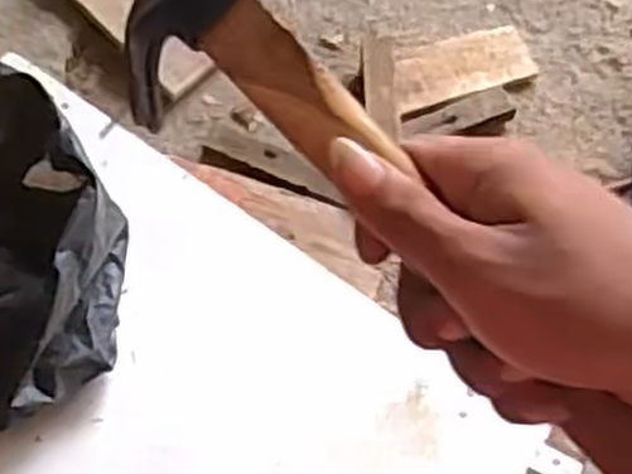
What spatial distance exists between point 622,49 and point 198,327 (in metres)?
0.647

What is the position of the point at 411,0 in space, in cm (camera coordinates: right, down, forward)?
(10.0, -25.0, 105.6)

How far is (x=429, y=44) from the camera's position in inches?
39.67

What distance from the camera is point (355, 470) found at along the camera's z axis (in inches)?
21.94

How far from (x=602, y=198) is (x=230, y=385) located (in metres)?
0.321

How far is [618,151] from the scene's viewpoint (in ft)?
3.261

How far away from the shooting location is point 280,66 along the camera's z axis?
34.7cm

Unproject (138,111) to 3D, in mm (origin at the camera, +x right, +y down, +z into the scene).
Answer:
(-175, -123, 958)

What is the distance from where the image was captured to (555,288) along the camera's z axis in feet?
0.962

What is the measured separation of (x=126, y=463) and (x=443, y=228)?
30.6cm

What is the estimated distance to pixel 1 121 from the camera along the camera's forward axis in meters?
0.564

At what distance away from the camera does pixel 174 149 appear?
0.942 metres

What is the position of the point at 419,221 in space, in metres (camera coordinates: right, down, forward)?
(0.032, -0.005, 0.311)

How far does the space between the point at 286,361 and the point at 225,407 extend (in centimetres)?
4.9

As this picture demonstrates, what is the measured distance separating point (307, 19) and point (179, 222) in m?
0.472

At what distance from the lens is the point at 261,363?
0.588 metres

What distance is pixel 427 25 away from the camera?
3.420 feet
